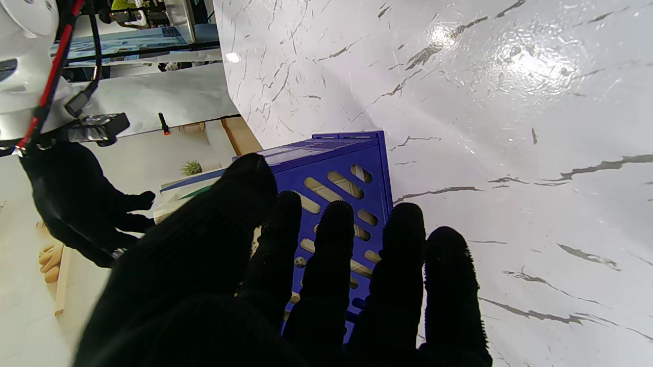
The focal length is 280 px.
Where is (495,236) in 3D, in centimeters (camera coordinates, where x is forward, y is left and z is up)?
(19.6, -12.7, -3.1)

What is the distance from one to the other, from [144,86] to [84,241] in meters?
2.927

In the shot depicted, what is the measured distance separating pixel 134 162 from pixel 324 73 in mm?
898

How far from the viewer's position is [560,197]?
15.2 cm

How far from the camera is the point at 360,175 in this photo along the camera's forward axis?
0.280 meters

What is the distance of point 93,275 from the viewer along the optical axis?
2.085ft

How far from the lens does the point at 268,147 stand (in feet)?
2.255

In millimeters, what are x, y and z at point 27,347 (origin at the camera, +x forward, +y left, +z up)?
(512, 543, -292)

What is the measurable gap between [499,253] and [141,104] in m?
2.842

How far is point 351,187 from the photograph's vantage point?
27.4 cm

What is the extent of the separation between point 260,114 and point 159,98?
228.2 cm

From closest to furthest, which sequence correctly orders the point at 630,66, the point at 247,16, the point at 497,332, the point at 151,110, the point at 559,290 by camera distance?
the point at 630,66
the point at 559,290
the point at 497,332
the point at 247,16
the point at 151,110

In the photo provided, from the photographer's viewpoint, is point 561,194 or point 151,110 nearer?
point 561,194

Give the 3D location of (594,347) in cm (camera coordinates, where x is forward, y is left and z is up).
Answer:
(15.7, -16.1, -8.9)

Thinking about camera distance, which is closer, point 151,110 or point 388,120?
point 388,120

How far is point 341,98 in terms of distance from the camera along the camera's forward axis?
0.324 meters

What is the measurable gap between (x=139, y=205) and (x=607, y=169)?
1.308 ft

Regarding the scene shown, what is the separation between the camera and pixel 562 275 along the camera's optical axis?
0.162 metres

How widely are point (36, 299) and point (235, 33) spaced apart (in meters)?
0.740

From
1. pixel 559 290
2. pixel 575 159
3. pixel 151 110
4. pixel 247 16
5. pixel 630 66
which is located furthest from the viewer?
pixel 151 110

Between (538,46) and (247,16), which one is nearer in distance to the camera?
(538,46)

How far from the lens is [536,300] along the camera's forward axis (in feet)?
0.594

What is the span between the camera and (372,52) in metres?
0.255
